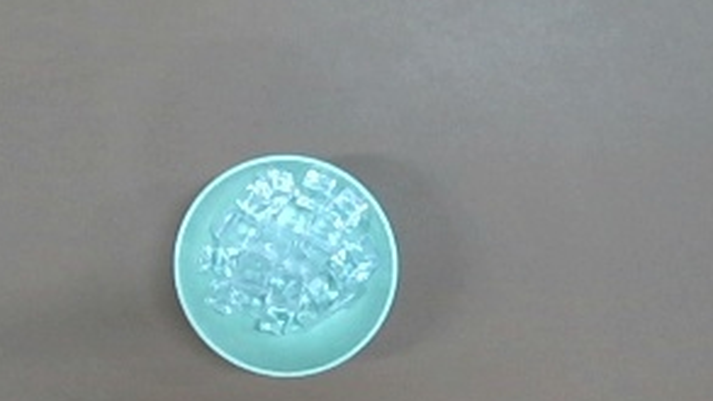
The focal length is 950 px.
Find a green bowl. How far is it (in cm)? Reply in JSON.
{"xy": [300, 353], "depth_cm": 59.2}
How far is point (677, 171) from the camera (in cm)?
60.1
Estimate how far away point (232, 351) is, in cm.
58.6
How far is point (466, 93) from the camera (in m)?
0.596
